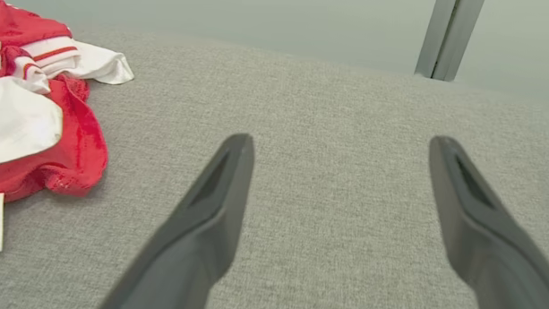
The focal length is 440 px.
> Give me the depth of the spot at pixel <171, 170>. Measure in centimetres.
29
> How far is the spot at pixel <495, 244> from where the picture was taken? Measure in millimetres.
73
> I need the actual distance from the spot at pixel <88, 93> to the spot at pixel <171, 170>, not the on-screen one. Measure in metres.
0.12
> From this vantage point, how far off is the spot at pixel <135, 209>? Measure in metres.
0.26
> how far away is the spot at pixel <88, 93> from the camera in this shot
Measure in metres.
0.35
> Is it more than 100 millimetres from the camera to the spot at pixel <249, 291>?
Yes.
